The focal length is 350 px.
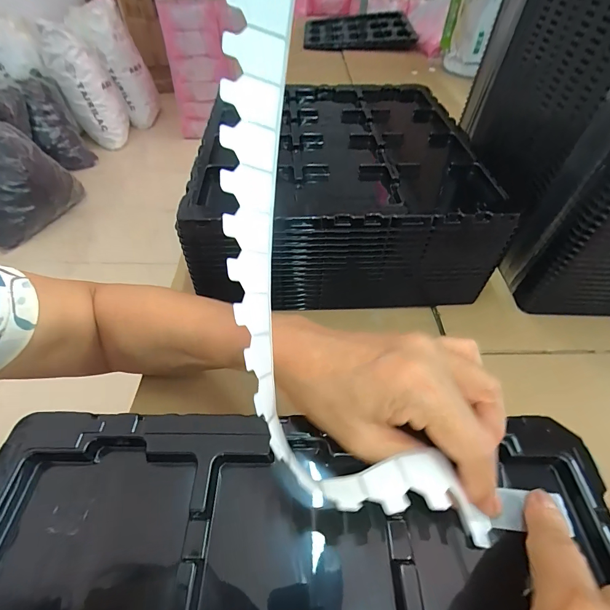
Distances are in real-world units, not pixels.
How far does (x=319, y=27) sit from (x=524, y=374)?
121.9 cm

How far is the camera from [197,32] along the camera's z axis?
5.263 feet

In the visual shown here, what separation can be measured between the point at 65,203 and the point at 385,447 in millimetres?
1949

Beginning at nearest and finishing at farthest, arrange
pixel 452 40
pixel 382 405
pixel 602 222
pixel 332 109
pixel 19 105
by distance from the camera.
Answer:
1. pixel 382 405
2. pixel 602 222
3. pixel 332 109
4. pixel 452 40
5. pixel 19 105

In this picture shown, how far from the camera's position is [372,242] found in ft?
1.122

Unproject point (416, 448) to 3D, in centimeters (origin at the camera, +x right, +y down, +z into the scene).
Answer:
(5.7, 7.4, 17.9)

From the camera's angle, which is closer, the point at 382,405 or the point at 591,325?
the point at 382,405

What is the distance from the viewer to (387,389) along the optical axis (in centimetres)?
16.9

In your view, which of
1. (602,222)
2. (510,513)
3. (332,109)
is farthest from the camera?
(332,109)

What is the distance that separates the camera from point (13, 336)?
24.2 centimetres

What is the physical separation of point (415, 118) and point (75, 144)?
1982 mm

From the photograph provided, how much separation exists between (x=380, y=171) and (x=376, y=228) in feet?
0.340

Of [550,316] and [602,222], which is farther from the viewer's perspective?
[550,316]

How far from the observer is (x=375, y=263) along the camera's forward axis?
0.365 meters

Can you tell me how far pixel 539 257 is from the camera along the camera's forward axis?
0.383m

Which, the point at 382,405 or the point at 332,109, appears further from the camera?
the point at 332,109

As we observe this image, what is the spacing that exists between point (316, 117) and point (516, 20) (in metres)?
0.275

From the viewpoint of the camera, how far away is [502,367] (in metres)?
0.369

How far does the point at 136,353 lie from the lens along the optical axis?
0.957 ft

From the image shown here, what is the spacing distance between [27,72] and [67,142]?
36.2 cm

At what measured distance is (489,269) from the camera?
380 millimetres

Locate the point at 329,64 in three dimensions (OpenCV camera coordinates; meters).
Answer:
(0.069, -0.666, 0.966)

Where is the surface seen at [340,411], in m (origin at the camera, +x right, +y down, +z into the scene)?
(0.019, 0.056, 0.182)
